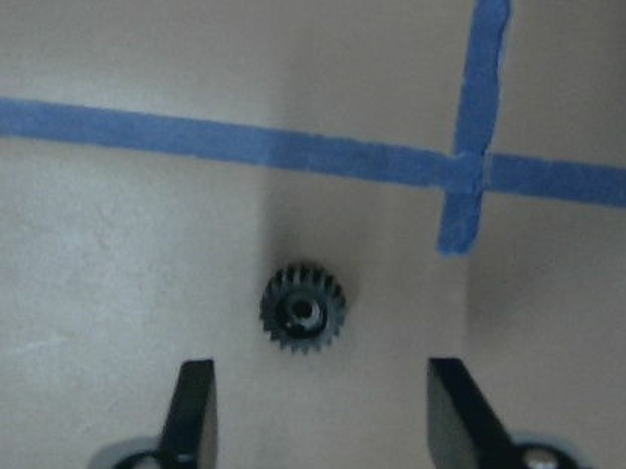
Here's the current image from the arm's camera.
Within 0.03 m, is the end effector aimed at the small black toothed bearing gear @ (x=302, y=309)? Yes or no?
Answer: yes
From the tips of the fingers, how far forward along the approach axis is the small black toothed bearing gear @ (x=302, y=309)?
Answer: roughly 0.025 m
